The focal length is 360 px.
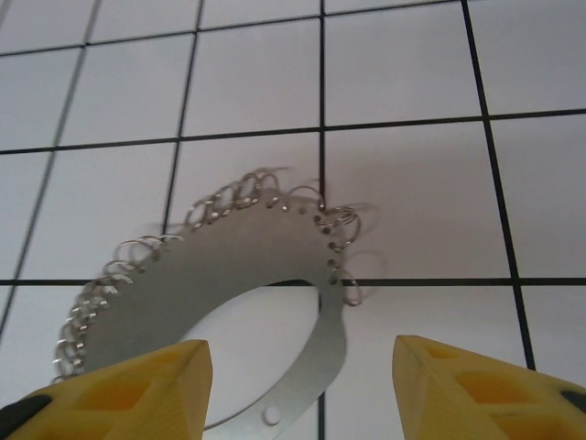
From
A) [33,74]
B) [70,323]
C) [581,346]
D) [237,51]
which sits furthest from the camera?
[33,74]

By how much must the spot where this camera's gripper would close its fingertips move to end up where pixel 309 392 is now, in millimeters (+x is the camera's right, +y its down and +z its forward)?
(7, 51, 88)

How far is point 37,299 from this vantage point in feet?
0.739

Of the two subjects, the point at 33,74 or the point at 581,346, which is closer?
the point at 581,346

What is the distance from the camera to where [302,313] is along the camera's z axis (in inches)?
7.70

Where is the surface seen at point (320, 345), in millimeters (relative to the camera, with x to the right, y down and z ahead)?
(15, 63, 189)

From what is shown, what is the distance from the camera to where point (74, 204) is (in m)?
0.246

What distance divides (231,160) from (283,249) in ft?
0.238

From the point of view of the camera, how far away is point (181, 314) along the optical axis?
20.5 cm

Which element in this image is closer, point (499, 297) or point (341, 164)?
point (499, 297)

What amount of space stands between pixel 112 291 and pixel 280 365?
113mm

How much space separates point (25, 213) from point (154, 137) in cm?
10.4

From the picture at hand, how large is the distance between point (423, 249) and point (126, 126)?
0.220 metres

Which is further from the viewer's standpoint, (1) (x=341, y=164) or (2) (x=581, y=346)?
(1) (x=341, y=164)

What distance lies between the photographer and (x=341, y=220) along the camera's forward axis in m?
0.209

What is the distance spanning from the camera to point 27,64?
304 millimetres

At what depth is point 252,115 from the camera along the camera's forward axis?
24.6cm

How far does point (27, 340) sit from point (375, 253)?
0.704 feet

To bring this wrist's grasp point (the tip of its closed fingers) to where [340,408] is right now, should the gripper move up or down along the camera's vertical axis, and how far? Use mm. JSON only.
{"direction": "down", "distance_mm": 56}

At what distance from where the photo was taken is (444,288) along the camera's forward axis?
18.8 cm

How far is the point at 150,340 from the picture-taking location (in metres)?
0.203

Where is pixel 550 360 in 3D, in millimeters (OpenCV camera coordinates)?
(122, 65, 169)

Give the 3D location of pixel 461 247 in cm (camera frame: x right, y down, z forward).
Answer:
(9.1, 1.2, 19.4)

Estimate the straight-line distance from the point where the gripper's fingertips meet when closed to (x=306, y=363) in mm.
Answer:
101

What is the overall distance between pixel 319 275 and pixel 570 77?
19.5 centimetres

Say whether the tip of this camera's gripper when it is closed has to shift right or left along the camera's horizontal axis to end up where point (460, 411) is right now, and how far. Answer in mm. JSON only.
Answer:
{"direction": "right", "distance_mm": 25}

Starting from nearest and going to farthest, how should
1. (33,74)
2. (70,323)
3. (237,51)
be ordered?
(70,323), (237,51), (33,74)
